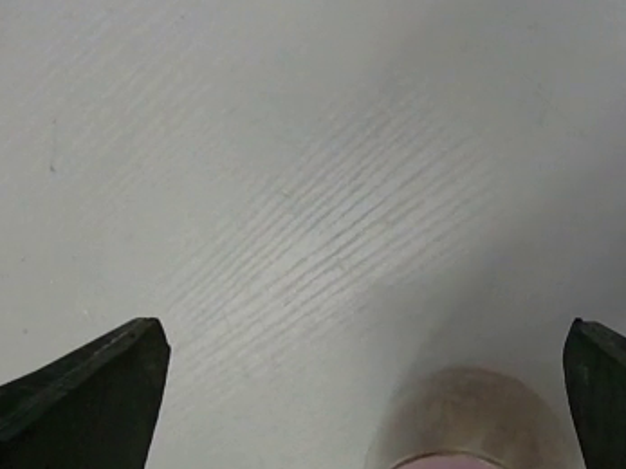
Can you tell how far the point at (567, 107) is from the camera (inches)?

8.8

What's the depth of the point at (466, 248) in this frame (inches)?

9.1

Does the point at (426, 42) lie beyond 6 inches of the camera? True or false?

True.

Depth reading at the point at (522, 370) (inches)?

8.9

